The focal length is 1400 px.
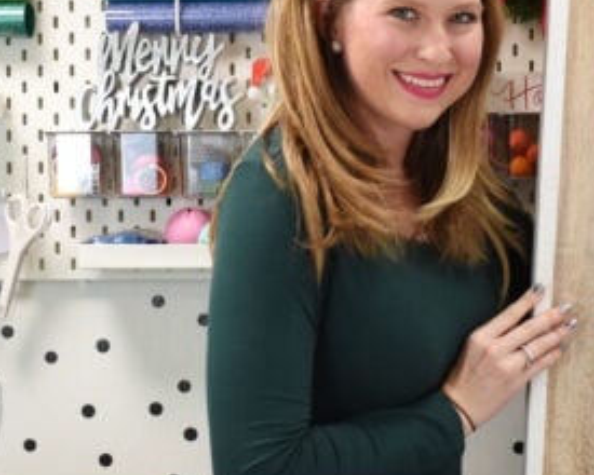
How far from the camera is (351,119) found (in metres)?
2.01

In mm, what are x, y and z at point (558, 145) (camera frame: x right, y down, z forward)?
(386, -135, 2047)

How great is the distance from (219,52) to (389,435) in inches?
39.5

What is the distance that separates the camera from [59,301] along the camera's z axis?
9.04ft

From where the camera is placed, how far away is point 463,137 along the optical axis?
6.71 ft

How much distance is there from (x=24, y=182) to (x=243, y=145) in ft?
1.46

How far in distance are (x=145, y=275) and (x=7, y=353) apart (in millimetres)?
316

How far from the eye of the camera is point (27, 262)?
2.72 m

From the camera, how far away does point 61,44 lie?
271 cm

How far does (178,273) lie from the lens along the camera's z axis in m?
2.70

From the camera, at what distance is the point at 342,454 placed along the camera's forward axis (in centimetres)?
187

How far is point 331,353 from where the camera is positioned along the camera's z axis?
6.39ft

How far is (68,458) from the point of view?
9.04 ft

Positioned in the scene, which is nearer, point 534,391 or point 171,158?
point 534,391

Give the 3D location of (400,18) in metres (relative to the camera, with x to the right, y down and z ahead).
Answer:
(0.14, -0.30, 1.92)

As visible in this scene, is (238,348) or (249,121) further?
(249,121)

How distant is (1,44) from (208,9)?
43 cm

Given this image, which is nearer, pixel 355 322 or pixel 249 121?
pixel 355 322

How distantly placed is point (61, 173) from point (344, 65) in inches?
33.0

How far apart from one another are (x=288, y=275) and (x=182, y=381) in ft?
3.05

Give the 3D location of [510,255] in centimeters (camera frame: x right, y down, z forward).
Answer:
(33, 3, 216)
